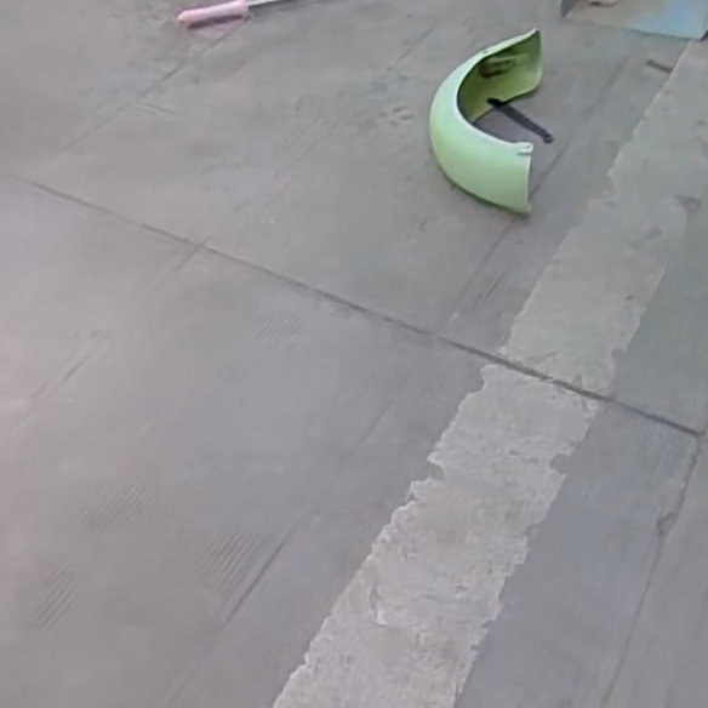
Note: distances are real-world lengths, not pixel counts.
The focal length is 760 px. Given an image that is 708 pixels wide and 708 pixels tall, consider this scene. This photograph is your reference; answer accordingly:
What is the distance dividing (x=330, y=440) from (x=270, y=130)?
64.5 centimetres

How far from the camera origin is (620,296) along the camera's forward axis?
1.03m

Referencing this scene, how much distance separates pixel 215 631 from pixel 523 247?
2.218ft

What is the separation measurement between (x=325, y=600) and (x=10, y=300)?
0.68 m

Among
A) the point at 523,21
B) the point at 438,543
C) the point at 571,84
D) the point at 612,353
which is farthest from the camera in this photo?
the point at 523,21

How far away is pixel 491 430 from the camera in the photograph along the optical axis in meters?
0.90

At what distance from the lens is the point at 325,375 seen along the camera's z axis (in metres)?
1.01

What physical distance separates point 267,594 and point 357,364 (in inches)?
13.33

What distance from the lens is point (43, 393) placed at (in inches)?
38.08

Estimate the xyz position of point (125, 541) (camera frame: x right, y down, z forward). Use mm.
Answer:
(-260, 213, 860)

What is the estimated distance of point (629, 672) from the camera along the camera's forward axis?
0.72 meters

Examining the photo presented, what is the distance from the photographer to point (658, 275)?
106.2 cm

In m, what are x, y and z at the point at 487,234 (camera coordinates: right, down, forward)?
(0.199, -0.177, 1.121)

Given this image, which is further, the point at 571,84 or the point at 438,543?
the point at 571,84

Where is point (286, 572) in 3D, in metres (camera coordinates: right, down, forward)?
(-0.072, 0.234, 0.807)

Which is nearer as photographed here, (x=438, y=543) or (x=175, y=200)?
(x=438, y=543)

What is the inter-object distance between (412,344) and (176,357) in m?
0.33

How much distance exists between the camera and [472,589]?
77.5 centimetres

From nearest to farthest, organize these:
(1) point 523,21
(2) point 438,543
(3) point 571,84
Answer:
(2) point 438,543, (3) point 571,84, (1) point 523,21

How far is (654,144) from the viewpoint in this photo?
129.3cm

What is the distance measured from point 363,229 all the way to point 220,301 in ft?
0.79

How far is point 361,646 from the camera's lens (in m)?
0.74

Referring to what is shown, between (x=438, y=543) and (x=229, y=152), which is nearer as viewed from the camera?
(x=438, y=543)
